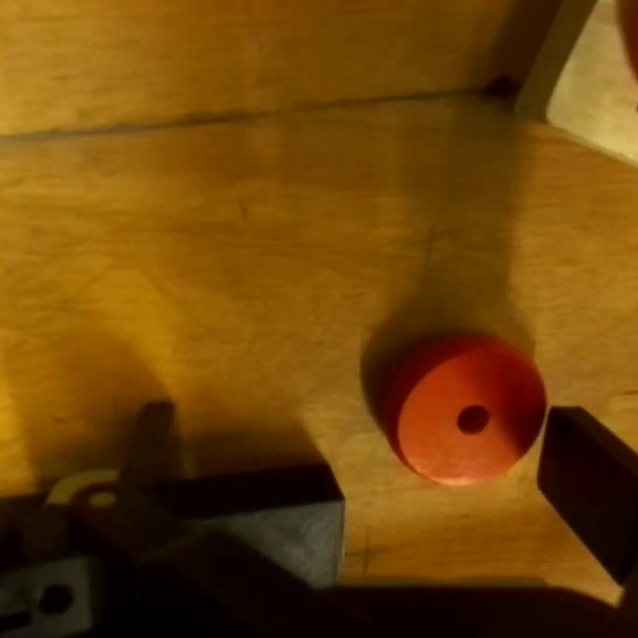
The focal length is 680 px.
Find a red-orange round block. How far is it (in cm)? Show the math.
Position in the image: (460, 403)
Endpoints: (395, 367), (528, 449)
Apparent size = √((528 - 395)² + (449 - 367)²) = 156 px
Physical size ≈ 3.7 cm
Distance = focal length · physical size / apparent size = 680 · 3.7 / 156 = 16.1 cm
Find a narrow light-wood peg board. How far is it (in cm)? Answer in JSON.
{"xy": [580, 96], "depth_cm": 12.8}
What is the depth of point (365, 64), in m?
0.13
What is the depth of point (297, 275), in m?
0.15
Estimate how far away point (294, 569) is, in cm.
16.1
